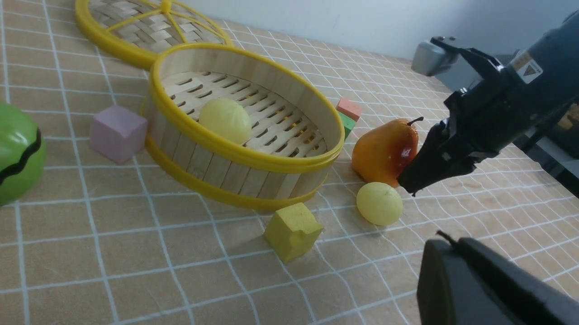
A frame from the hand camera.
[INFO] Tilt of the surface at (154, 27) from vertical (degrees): 77
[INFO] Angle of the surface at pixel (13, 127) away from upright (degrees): 55
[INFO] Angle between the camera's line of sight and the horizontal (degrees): 33
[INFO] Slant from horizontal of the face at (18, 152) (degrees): 51
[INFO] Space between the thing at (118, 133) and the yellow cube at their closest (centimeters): 14.0
